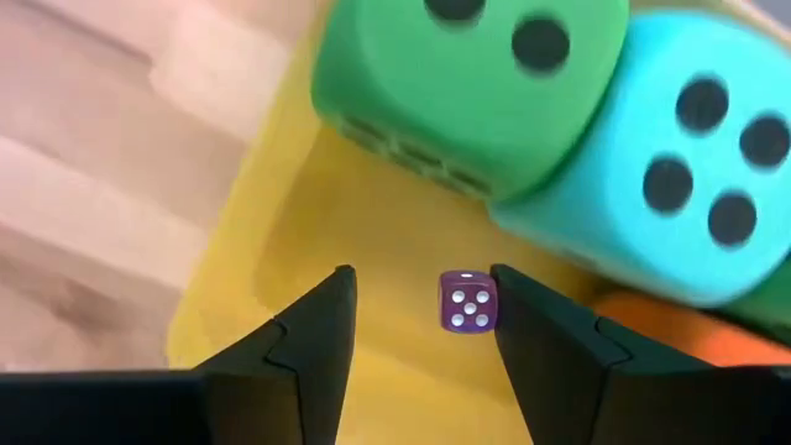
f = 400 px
> To tow the teal die at (668, 174) over to the tiny purple die at (469, 303), which way should the robot drag it, left or right?
left
> Hit the teal die at (668, 174) sideways toward the farthest side edge of the frame. Which way is that, left or right?
left
> Scanning this photo from bottom to top, which do you reach first, the tiny purple die at (469, 303) or the teal die at (668, 174)?
the tiny purple die
